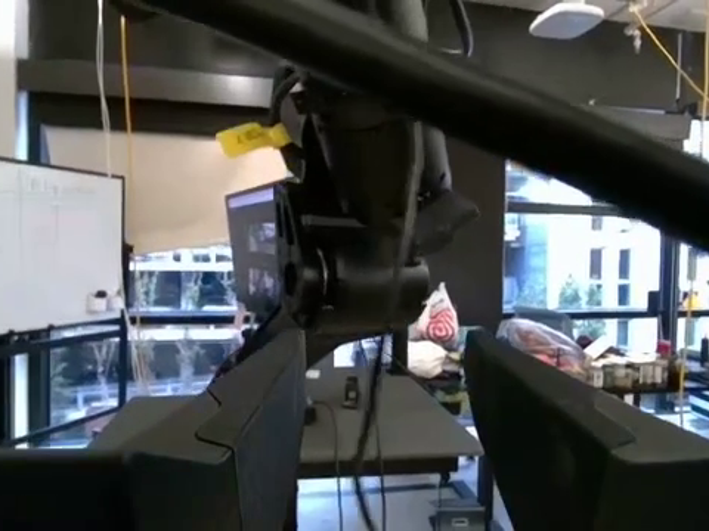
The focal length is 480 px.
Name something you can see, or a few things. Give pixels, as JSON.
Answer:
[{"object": "hanging wire", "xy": [367, 419]}]

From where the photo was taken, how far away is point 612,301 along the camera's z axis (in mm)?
3740

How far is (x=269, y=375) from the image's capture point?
7.9cm

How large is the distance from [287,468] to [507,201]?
147.28 inches

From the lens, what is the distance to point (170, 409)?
1201mm

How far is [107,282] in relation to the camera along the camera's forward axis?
8.957 ft

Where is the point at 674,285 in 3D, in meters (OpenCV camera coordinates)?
(2.466, 0.155, 3.718)

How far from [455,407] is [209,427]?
9.971 feet

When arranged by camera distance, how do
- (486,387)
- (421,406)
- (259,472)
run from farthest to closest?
(421,406) → (486,387) → (259,472)

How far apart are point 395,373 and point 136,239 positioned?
223.1 centimetres

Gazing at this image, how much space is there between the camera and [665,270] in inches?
148.51

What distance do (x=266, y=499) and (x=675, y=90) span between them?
4622mm

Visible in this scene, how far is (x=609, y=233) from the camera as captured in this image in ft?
12.269

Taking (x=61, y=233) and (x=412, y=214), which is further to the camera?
(x=61, y=233)

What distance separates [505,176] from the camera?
11.558ft

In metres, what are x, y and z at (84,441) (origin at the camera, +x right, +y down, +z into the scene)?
(-1.653, 1.082, 2.856)

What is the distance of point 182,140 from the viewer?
9.725 feet

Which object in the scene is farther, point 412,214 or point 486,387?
point 412,214
